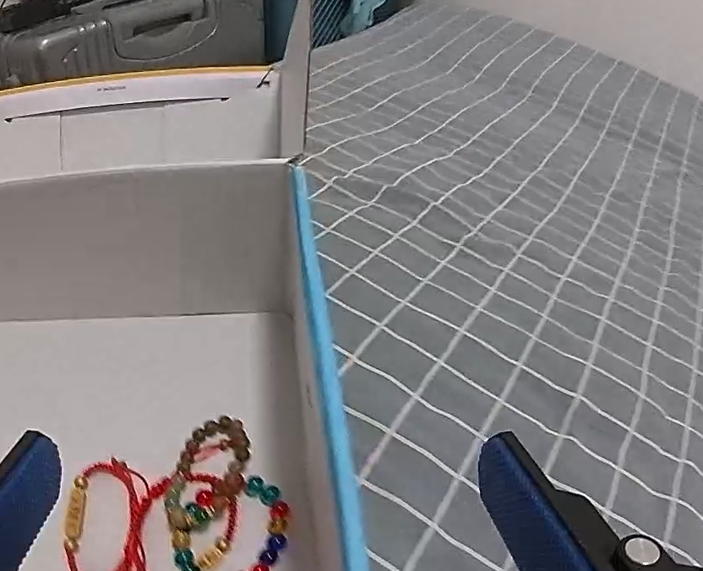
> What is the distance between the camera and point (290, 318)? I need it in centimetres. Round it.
36 centimeters.
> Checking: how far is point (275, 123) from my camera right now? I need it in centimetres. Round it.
50 centimeters.
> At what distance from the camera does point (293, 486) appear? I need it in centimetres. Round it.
27 centimeters.
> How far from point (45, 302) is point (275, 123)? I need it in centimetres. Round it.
29 centimeters.
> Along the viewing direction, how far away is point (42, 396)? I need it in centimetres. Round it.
29 centimeters.
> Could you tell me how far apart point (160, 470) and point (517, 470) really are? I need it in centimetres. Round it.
23 centimeters.
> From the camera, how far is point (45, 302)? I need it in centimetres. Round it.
32 centimeters.
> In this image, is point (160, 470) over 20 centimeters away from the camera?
Yep.
